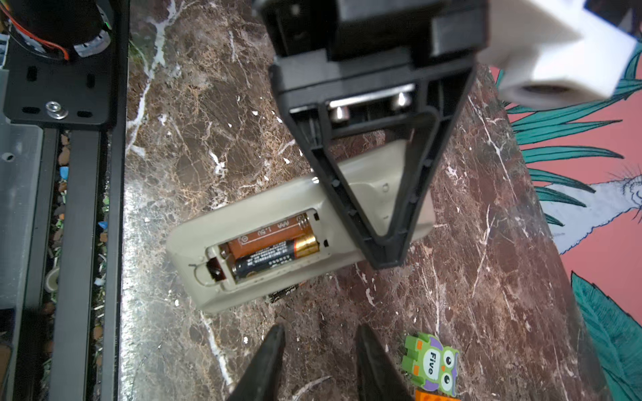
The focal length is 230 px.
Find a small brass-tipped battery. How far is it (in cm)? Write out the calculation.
Position in the image: (291, 249)
Edges: (232, 270), (316, 241)
Size in the image = √((316 - 232)² + (270 - 241)²) = 89 px
Actual size ≈ 4.5 cm
Depth = focal length × actual size / size in the image = 230 × 4.5 / 89 = 11.6 cm
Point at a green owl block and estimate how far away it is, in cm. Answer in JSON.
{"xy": [429, 362], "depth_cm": 26.5}
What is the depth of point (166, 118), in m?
0.245
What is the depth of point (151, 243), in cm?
21.2
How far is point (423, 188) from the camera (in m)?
0.091
